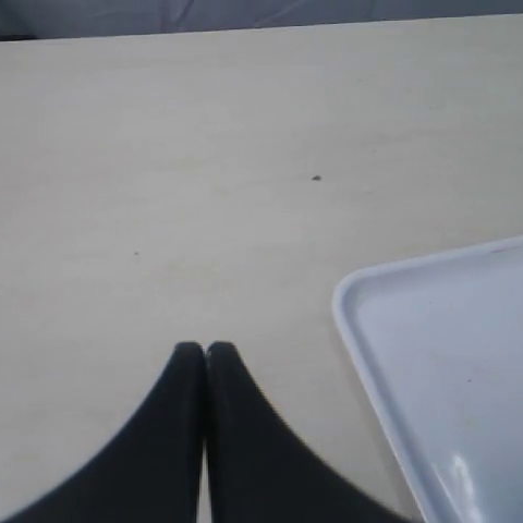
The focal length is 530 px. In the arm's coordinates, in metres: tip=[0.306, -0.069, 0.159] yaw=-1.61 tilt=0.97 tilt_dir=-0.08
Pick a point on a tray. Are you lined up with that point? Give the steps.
Tray: at (446, 332)
Going straight down, the gripper lands at: (182, 510)
Error right in the picture ≈ 0.159 m
Error up in the picture ≈ 0.100 m
Picture right, in the arm's axes = (cos(yaw), sin(yaw)) = (cos(-1.61), sin(-1.61)) = (-0.039, -0.999)
Picture up, in the arm's axes = (-sin(yaw), cos(yaw)) = (0.999, -0.039)
Move = error right × picture right + error up × picture up = 0.159 × (-0.039, -0.999) + 0.100 × (0.999, -0.039) = (0.094, -0.163) m
Target = tip + move = (0.306, -0.069) + (0.094, -0.163) = (0.400, -0.232) m
Length of the move = √(0.094² + (-0.163)²) = 0.188 m
Lined up (within 0.02 m)? 0.188 ≥ 0.02, so no
